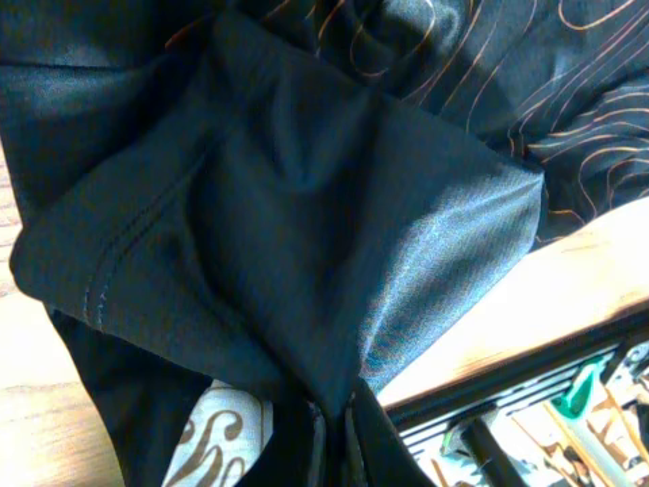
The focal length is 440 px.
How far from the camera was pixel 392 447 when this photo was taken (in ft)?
0.21

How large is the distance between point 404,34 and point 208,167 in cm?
8.6

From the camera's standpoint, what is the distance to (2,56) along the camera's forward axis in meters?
0.12

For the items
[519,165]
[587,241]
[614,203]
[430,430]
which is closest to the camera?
[519,165]

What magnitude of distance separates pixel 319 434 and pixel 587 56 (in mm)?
207

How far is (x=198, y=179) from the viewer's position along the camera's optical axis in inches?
5.55

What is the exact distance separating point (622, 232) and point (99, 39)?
0.33 m

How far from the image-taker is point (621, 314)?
0.39 m

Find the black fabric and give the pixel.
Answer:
(280, 232)

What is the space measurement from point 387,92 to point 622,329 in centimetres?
35.3

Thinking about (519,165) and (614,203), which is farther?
(614,203)

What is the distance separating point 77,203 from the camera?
13.1 cm

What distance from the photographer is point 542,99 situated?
0.654 feet

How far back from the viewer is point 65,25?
0.387ft

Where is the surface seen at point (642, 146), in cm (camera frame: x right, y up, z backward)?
(18.4, 5.6, -24.6)

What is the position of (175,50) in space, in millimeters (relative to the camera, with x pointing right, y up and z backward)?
(-46, 59, -136)

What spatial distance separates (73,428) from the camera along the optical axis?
0.728 feet
